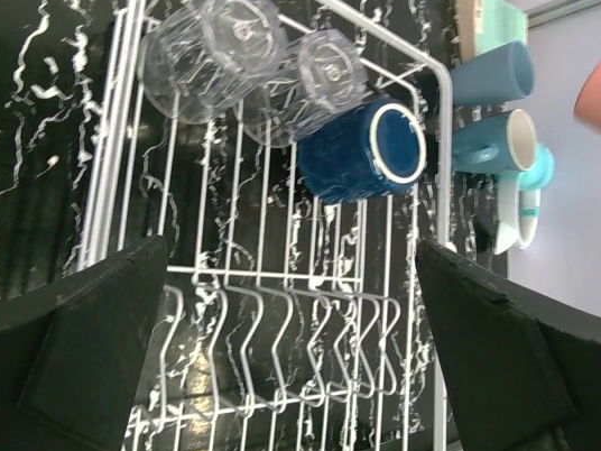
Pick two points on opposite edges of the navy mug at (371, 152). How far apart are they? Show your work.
True span ≈ 11.5 cm
Opposite edges: (304, 178), (423, 133)
Span in pixels = √((423 − 304)² + (178 − 133)²) = 127 px
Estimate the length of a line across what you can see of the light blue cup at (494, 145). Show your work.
True span ≈ 7.5 cm
Opposite edges: (493, 115), (495, 173)
Span in pixels = √((495 − 493)² + (173 − 115)²) = 58 px
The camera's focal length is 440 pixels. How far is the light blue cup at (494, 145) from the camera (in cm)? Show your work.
Depth = focal length × true span ÷ span in pixels = 440 × 7.5 ÷ 58 = 56.9 cm
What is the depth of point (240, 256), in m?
0.39
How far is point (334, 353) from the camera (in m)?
0.46
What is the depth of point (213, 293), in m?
0.37
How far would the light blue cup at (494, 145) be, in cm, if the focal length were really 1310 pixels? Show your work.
Depth = focal length × true span ÷ span in pixels = 1310 × 7.5 ÷ 58 = 169.4 cm
